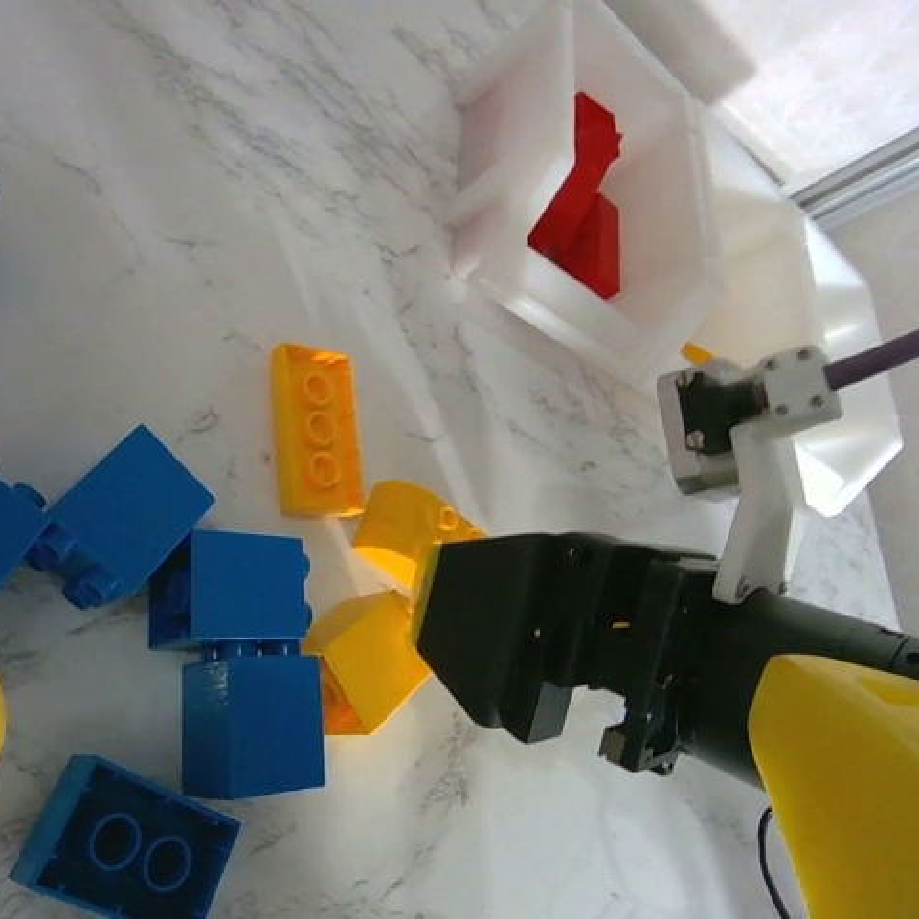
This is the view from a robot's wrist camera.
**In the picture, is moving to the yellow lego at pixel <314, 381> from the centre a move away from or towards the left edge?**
towards

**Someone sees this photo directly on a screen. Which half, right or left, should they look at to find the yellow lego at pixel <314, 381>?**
left

